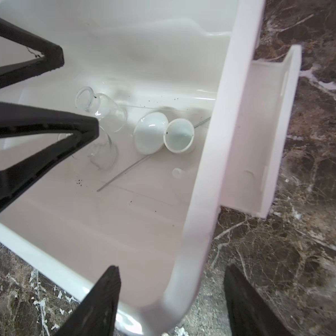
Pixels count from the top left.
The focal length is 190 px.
So is pixel (x=241, y=50) further from the camera than 3 inches, would you say? -> yes
Pixel (x=112, y=191) is less than 5.3 inches from camera, true? -> no
distance from camera to pixel (x=36, y=306) (inches)? Reply in plain English. -> From where the picture was taken, pixel (x=36, y=306) is about 14 inches away.
